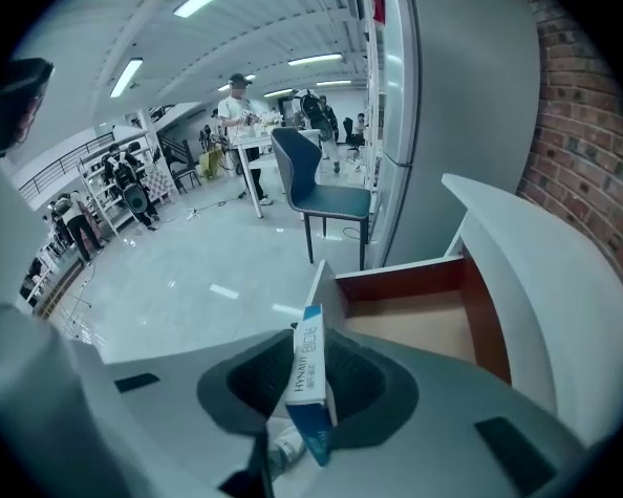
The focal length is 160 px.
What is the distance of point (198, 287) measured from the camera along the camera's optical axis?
38.39 inches

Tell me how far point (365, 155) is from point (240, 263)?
7.694 feet

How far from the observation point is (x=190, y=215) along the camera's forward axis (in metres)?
1.883

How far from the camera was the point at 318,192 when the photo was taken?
932mm

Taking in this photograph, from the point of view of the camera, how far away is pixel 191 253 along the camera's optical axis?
128.6 centimetres

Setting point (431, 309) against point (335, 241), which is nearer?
point (431, 309)

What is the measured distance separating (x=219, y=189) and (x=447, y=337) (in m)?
3.397

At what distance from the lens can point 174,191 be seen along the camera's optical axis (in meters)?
2.676

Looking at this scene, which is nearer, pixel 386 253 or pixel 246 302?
pixel 386 253

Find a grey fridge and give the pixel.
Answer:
(467, 114)

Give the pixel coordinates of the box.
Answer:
(310, 379)

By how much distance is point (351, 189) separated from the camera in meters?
0.960

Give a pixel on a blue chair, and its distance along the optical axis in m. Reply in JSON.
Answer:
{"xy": [319, 193], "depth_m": 0.925}

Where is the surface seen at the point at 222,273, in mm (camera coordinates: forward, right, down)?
(1066, -652, 175)

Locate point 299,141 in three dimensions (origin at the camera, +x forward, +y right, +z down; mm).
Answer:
(826, -69, -632)

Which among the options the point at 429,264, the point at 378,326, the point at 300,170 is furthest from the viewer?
the point at 300,170

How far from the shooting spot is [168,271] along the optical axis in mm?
1131

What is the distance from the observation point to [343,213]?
0.731m

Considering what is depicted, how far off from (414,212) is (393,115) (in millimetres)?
385

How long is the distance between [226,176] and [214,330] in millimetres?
3756
